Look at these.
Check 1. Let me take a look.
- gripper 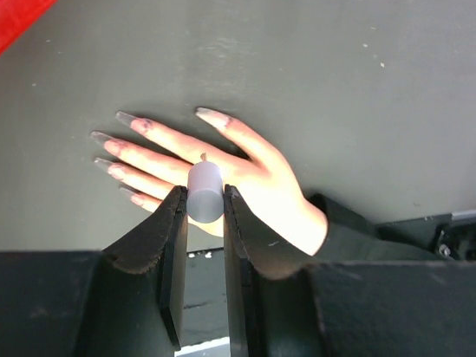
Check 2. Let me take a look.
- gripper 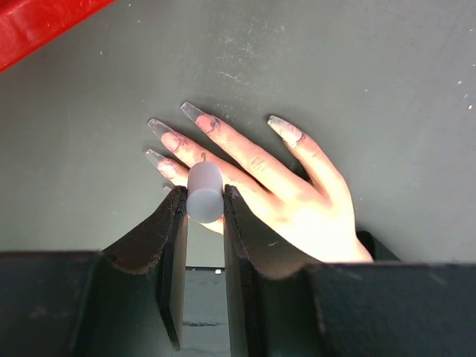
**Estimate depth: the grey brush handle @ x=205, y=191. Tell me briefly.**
The camera is 132 millimetres from the grey brush handle @ x=205, y=191.

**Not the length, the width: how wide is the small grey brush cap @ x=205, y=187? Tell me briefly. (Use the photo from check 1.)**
Looks like 13 millimetres.

